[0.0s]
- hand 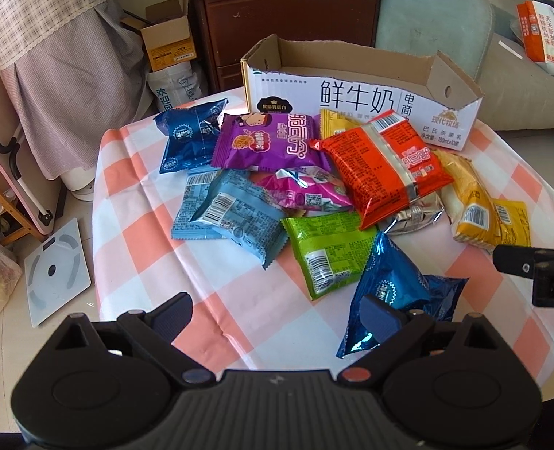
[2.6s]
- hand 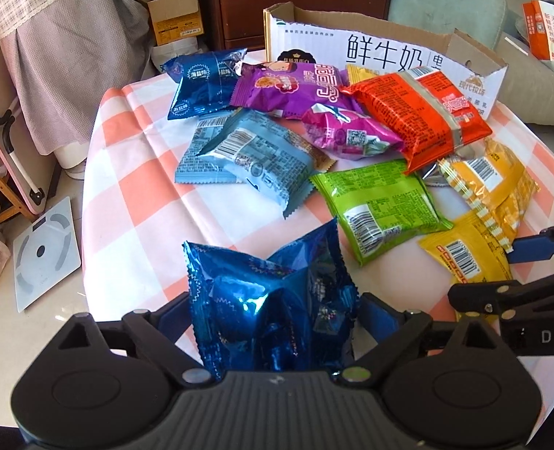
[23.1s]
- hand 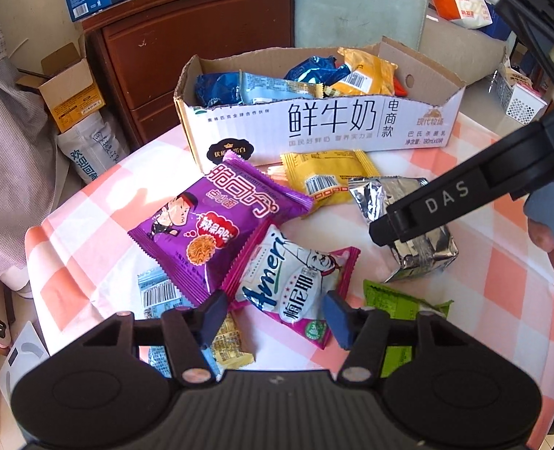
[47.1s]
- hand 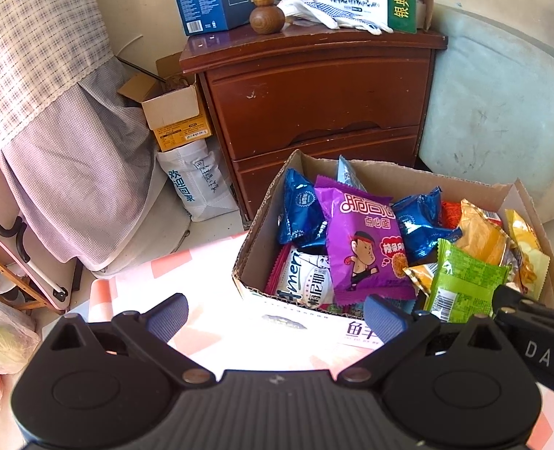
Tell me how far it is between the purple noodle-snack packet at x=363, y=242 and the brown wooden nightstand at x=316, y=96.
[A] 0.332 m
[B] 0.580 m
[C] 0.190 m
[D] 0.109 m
[A]
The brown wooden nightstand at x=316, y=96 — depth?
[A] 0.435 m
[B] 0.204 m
[A]
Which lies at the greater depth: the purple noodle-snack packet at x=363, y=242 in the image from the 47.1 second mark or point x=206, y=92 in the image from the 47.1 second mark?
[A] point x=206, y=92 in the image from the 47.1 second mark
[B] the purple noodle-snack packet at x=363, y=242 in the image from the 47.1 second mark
[A]
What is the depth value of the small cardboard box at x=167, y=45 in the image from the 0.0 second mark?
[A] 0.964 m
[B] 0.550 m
[B]
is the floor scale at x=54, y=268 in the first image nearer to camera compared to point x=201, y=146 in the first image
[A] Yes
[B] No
[B]
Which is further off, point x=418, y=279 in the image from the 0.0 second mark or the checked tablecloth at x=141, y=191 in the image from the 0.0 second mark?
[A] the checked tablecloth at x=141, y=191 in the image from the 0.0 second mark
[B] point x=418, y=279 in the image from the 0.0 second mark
[A]
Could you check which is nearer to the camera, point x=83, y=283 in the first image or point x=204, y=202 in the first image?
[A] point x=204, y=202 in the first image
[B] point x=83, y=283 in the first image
[A]
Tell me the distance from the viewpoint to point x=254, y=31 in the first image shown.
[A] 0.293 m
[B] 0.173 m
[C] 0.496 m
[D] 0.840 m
[C]
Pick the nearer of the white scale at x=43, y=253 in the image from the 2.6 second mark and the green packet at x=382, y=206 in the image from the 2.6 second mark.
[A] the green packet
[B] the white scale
[A]
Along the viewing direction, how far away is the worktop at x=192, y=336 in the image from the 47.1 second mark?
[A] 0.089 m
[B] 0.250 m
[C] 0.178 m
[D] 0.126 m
[B]
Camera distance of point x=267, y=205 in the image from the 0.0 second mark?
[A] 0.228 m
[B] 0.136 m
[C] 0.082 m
[A]
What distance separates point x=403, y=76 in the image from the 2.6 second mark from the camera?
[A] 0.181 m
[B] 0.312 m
[A]
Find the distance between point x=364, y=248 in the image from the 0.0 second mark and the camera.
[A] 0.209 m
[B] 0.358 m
[A]
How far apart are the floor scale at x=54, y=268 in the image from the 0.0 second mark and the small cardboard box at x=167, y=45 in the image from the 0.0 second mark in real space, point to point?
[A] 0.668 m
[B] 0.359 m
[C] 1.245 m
[A]
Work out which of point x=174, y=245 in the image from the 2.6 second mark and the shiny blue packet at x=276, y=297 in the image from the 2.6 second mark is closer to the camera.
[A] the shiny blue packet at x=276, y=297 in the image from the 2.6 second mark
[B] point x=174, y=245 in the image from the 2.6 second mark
[A]
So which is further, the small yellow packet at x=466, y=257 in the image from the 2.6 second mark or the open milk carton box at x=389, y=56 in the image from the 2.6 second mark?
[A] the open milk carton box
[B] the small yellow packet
[A]
